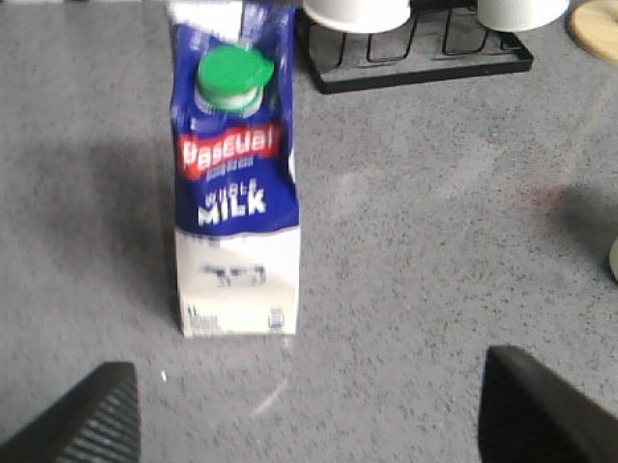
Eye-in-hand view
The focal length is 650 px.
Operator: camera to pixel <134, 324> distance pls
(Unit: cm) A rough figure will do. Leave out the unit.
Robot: 44
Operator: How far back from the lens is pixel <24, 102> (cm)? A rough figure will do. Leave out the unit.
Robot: 58
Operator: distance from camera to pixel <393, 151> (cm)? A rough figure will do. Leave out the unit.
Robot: 57
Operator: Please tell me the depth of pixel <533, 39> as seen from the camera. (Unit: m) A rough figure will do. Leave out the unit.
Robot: 0.70
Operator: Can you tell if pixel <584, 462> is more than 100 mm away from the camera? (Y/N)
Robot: N
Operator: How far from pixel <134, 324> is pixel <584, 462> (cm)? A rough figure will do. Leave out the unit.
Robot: 39
